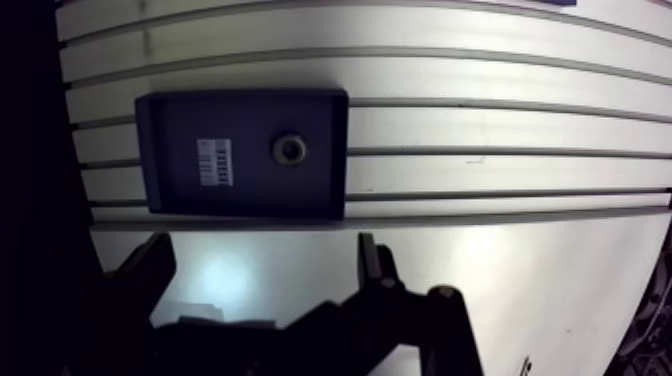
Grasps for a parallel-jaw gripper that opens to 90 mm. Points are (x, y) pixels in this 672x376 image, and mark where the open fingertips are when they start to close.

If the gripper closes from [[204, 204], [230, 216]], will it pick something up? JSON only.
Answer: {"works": false, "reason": "too_narrow"}

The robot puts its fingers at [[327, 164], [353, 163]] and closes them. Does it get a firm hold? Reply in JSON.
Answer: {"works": true}

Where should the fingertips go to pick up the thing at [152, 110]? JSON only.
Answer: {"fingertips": [[240, 80], [240, 109]]}

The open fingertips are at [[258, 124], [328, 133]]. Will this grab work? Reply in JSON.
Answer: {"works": false, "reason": "slips"}

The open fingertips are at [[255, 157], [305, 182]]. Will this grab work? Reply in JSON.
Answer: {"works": false, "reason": "slips"}

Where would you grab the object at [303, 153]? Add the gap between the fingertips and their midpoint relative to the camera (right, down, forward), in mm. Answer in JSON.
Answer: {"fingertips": [[265, 136], [316, 161]], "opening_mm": 57, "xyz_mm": [-40, -49, 376]}

